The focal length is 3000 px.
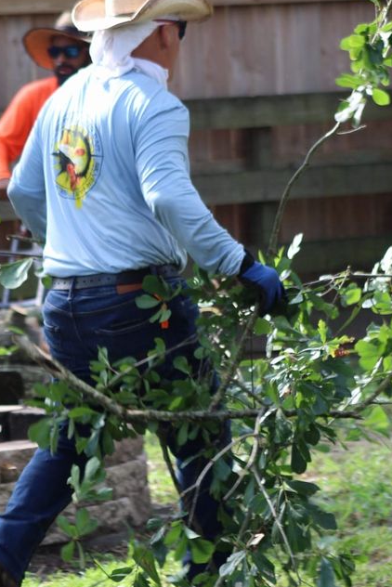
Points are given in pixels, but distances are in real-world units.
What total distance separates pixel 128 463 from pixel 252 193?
22.9ft

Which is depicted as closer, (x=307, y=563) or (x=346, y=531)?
(x=307, y=563)

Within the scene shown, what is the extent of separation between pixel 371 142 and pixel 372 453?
6.32 m

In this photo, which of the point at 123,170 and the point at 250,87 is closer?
the point at 123,170

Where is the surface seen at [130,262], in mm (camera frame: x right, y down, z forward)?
(-202, -96, 9240)

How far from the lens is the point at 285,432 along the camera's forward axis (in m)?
8.80

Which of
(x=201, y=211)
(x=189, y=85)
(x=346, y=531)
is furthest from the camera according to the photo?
(x=189, y=85)

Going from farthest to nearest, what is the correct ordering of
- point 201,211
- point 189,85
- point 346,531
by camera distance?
point 189,85
point 346,531
point 201,211

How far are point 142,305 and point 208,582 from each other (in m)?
0.87

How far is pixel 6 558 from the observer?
30.5 ft

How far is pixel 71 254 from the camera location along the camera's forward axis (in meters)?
9.37

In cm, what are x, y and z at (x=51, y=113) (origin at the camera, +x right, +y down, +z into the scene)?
(-47, -58, 970)

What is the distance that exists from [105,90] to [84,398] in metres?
0.99

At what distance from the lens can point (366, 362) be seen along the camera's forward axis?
918cm

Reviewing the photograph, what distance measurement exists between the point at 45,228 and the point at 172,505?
102 inches

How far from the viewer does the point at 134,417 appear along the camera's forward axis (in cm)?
906

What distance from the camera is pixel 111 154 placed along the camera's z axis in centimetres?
924

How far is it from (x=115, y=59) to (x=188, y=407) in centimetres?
114

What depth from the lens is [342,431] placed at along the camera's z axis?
14716mm

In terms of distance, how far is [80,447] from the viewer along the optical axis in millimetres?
9072

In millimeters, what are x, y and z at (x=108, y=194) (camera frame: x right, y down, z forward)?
(-272, -306, 9269)

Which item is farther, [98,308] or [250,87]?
[250,87]

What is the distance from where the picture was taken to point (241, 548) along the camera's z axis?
8.83 meters
